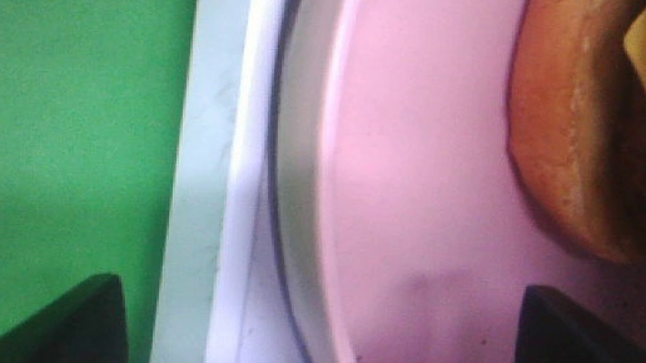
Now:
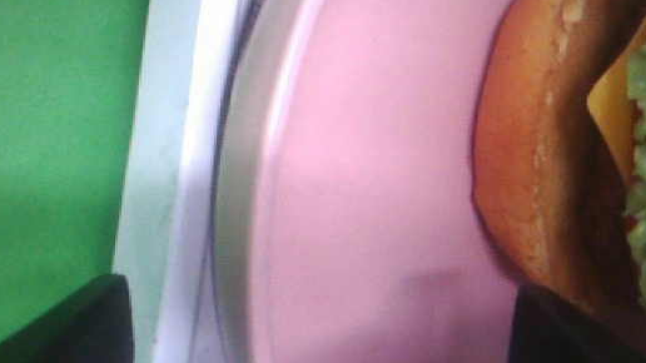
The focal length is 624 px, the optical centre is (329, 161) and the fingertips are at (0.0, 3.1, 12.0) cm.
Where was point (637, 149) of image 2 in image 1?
out of view
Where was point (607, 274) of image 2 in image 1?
[639, 219]
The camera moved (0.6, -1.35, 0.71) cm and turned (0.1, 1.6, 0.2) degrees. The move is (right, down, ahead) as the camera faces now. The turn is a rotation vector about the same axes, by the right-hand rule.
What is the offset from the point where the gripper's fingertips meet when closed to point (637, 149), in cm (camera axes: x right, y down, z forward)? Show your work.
Same point in image 1: out of view, so can't triangulate
Depth ≈ 12.3 cm
Right of the camera = (x − centre x) × depth ÷ focal length = (637 − 329) × 12.3 ÷ 624 = 6.1 cm
Down from the camera = (y − centre y) × depth ÷ focal length = (149 − 161) × 12.3 ÷ 624 = -0.2 cm
Offset = (right, down, depth) − fingertips = (6.1, -0.2, 12.3) − (0.0, 3.1, 12.0) = (6.1, -3.3, 0.3) cm
Between the fingers? no
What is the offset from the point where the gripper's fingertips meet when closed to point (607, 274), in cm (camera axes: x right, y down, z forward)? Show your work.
Same point in image 1: (639, 219)
Lens distortion: small
With the camera's turn undone = (639, 219) rotated by (-0.1, -1.6, -0.2) degrees = (618, 218)
Parallax in y = 218 − 274 = -56 px
Pixels from centre = 218 − 161 = 57 px
Depth = (focal length × move down − pixels from centre × move ahead) ÷ parallax = (624 × (-1.35) − 57 × 0.71) ÷ (-56) = (-842.4 − 40.47) ÷ (-56) = -882.87 ÷ (-56) = 15.8 cm
Right of the camera = (x − centre x) × depth ÷ focal length = (607 − 329) × 15.8 ÷ 624 = 7.0 cm
Down from the camera = (y − centre y) × depth ÷ focal length = (274 − 161) × 15.8 ÷ 624 = 2.9 cm
Offset = (right, down, depth) − fingertips = (7.0, 2.9, 15.8) − (0.0, 3.1, 12.0) = (7.0, -0.2, 3.8) cm
Between the fingers? no
